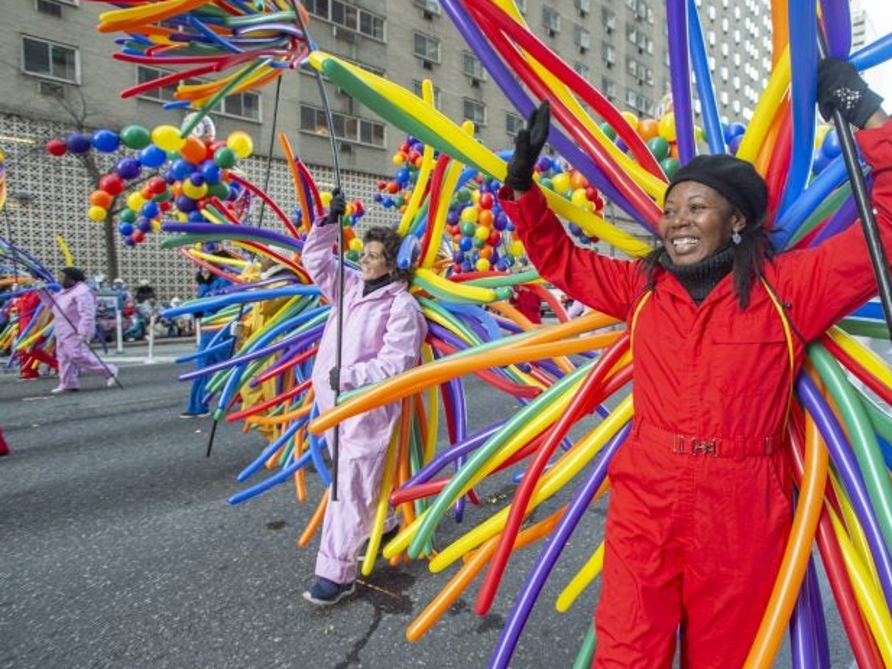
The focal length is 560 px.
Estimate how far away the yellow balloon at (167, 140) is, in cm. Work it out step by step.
Edges: (151, 139), (184, 139)
True span ≈ 19.2 cm
Apparent span = 184 - 151 = 33 px
Distance from the camera = focal length × true span / apparent span = 560 × 19.2 / 33 = 325.8 cm
